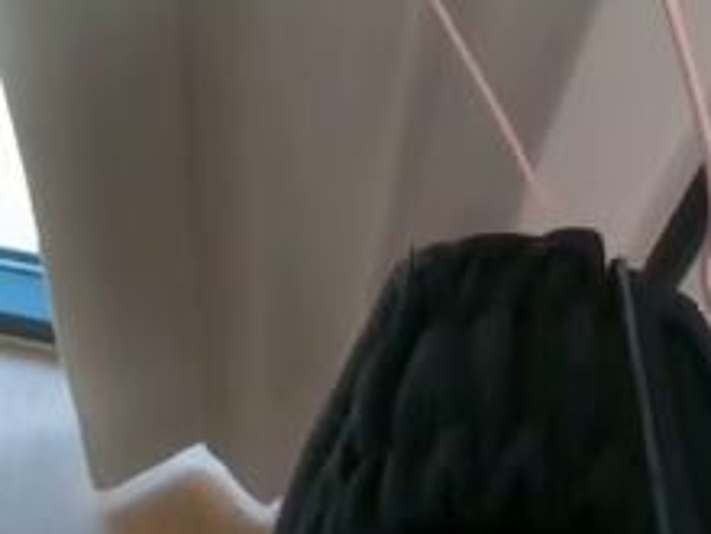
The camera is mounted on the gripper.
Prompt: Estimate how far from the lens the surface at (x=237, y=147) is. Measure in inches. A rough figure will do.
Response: Roughly 33 inches.

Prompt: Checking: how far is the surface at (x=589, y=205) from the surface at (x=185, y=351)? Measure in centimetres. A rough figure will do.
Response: Roughly 52 centimetres.

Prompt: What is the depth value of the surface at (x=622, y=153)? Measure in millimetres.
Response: Roughly 745 millimetres.

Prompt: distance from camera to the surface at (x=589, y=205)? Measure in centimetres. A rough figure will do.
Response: Roughly 79 centimetres.

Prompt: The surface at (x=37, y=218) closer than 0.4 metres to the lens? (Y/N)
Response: N.

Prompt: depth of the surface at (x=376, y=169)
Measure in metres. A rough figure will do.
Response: Roughly 0.88 metres.

